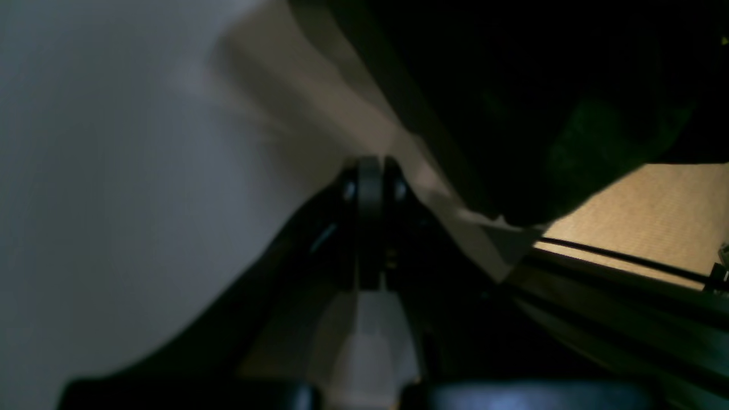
> How far into the scene is the spot at (205,137), counting from the camera? No need to be exact.
Roughly 11 centimeters
> The spot at (82,265) is how far from the camera? No need to be exact.
Roughly 11 centimeters
> Camera-wise, the spot at (217,44) or the spot at (369,335), which is closer?
The spot at (217,44)
> For this image, is the spot at (243,162) less than 9.4 centimeters away from the camera? Answer yes or no.
No
> Say the depth of the spot at (628,190). No need to be exact.
Roughly 104 centimeters
> Estimate the camera's range to the spot at (701,221). No need to be exact.
Roughly 113 centimeters
